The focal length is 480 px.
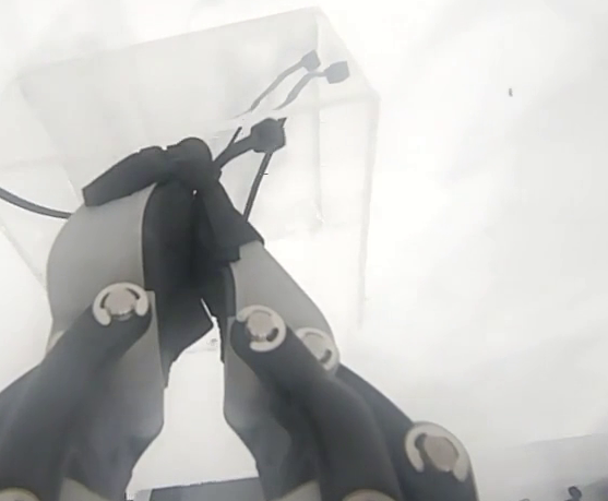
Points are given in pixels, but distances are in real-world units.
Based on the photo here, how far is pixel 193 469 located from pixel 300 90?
32.6cm

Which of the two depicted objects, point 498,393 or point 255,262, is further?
point 498,393

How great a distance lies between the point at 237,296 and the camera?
10.0 centimetres

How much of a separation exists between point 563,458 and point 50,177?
3154 millimetres

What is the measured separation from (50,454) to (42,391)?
0.011 metres

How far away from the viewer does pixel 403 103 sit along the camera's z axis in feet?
0.531

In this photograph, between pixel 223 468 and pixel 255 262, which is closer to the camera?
pixel 255 262

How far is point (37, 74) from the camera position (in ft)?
0.404

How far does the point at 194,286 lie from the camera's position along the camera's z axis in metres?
0.113

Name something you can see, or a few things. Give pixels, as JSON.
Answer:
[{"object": "small clear box", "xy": [338, 145]}]

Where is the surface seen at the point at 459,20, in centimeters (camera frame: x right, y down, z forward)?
(4.1, -6.6, 14.5)

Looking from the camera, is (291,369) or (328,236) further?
(328,236)

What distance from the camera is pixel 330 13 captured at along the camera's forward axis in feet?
0.435

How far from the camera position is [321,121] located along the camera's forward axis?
160mm

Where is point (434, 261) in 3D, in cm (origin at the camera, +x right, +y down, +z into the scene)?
(5.2, 0.2, 23.3)

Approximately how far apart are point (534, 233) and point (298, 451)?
18.2 cm

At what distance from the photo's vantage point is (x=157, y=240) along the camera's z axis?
0.103 m

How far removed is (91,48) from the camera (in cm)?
12.1
